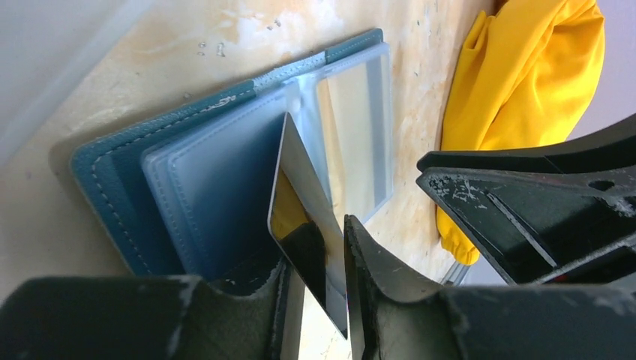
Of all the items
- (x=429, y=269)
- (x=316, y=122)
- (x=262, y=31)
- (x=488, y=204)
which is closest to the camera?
(x=262, y=31)

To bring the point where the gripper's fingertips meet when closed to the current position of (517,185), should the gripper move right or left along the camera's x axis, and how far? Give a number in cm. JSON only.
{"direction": "right", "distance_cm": 9.5}

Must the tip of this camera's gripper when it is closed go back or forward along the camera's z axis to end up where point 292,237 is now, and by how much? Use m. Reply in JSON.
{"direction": "back", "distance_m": 0.040}

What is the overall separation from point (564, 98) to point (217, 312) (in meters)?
0.380

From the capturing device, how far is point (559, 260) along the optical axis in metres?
0.161

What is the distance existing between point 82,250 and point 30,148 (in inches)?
1.10

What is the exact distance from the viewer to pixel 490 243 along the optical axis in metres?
0.177

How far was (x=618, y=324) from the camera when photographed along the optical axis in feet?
0.104

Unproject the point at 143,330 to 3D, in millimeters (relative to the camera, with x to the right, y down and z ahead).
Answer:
(-18, 15, 31)

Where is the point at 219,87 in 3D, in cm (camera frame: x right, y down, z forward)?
(-3.4, -3.0, 10.5)

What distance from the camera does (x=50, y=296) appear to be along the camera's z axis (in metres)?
0.033

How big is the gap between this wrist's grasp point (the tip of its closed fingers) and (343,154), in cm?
4.1

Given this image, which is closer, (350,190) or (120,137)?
(120,137)

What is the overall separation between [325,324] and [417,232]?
15.6cm

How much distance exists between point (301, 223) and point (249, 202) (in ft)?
0.063

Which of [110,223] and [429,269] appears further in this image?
[429,269]

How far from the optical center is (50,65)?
7.0 centimetres

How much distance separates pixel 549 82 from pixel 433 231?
0.625 ft

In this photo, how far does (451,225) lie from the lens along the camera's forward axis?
14.10 inches

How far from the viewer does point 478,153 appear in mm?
193

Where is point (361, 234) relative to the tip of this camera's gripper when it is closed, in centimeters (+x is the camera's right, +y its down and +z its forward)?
(1.4, 0.1, -2.9)

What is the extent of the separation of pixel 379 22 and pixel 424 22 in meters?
0.070

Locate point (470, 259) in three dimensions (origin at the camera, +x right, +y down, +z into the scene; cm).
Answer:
(16.7, 8.9, 36.4)

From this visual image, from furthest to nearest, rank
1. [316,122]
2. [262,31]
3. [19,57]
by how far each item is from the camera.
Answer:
[316,122] > [262,31] > [19,57]

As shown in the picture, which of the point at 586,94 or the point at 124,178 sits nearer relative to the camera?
the point at 124,178

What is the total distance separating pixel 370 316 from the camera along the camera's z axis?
72mm

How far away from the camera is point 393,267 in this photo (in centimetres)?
9.0
